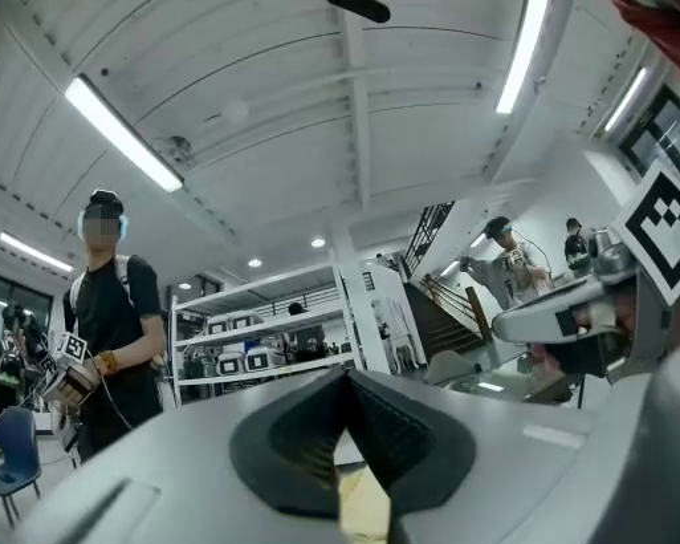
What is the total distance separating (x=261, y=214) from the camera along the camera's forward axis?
234.6 centimetres

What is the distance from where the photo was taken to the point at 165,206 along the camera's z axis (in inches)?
66.14

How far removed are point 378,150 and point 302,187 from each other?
949 mm

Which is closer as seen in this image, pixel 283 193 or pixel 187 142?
pixel 187 142

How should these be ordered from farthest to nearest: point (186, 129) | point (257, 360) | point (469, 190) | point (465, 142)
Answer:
point (469, 190), point (465, 142), point (257, 360), point (186, 129)

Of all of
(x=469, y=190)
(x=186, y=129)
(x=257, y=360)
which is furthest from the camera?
(x=469, y=190)

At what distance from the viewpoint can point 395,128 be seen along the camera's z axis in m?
1.75

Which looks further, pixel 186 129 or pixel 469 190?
pixel 469 190

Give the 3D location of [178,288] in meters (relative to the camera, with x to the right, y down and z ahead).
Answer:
(-2.860, 0.299, 2.957)

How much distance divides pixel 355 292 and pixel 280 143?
1730mm

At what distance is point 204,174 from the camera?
160.6 cm

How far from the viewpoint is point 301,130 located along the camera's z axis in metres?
1.56

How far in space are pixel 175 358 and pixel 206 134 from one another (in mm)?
2230

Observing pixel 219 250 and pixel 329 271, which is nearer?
pixel 329 271

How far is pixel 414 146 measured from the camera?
6.600 feet

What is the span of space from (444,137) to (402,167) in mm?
647

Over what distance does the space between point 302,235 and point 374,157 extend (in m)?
1.51

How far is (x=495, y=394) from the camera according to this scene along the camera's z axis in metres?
0.71

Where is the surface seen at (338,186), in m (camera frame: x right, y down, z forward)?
(-0.017, -1.050, 2.323)

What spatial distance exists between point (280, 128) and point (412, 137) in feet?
4.63

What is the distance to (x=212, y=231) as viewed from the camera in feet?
7.30

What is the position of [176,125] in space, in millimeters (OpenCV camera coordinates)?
(-1310, -1175, 1103)

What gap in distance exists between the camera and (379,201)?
262.7cm
